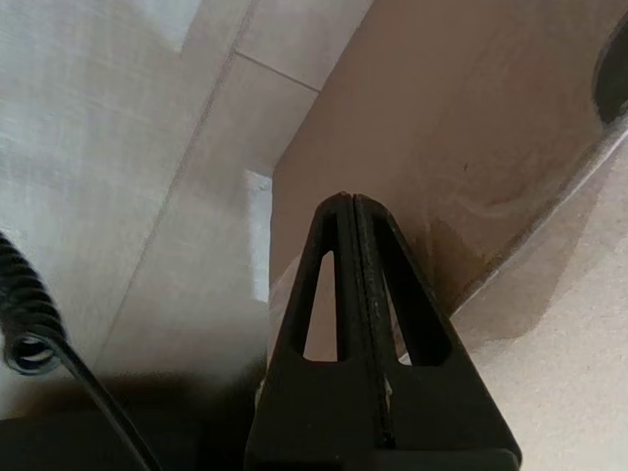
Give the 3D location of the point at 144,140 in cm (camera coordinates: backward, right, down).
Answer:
(-25.6, -8.7, -4.9)

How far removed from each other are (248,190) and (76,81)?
104 millimetres

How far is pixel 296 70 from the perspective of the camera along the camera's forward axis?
23.7 cm

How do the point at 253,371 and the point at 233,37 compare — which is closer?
the point at 233,37

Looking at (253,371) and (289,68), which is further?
(253,371)

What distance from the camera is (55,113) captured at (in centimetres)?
23.8

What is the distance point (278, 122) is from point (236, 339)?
7.80 inches

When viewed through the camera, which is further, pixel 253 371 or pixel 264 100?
pixel 253 371

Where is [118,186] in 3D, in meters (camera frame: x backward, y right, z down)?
(-0.274, -0.108, -0.027)

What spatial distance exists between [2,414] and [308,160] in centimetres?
39.5

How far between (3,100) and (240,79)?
0.362 ft

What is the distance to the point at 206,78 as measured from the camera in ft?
0.775

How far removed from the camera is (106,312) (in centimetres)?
35.1

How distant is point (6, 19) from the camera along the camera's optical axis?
205mm

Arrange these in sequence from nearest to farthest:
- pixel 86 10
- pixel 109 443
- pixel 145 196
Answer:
pixel 86 10, pixel 145 196, pixel 109 443

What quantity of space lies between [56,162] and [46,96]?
0.128ft

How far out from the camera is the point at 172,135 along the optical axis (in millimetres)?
256

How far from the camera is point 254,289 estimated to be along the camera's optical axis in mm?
355

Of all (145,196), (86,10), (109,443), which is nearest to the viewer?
(86,10)

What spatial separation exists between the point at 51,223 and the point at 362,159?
0.201m

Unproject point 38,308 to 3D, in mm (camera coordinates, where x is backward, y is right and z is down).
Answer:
(-205, -114, 30)

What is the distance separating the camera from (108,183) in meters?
0.272

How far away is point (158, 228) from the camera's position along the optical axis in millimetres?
302
